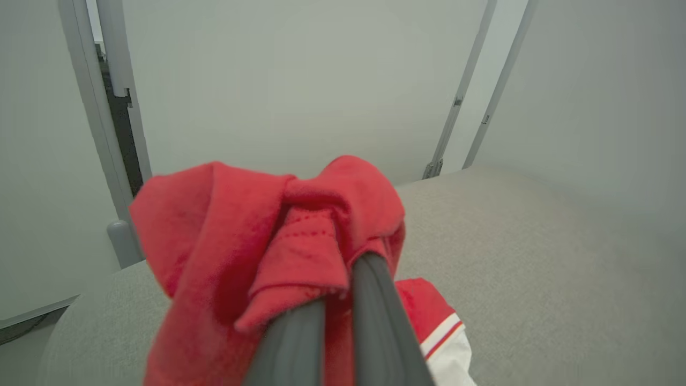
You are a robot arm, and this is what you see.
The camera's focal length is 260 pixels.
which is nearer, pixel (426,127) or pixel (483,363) pixel (483,363)
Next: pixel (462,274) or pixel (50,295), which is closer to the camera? pixel (462,274)
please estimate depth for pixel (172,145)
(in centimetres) 51.7 centimeters
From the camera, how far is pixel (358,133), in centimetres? 80.8 centimeters
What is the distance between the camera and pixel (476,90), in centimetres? 100.8 centimeters
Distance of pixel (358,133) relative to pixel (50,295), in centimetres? 81.6 centimeters
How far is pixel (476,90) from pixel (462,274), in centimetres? 89.8 centimeters
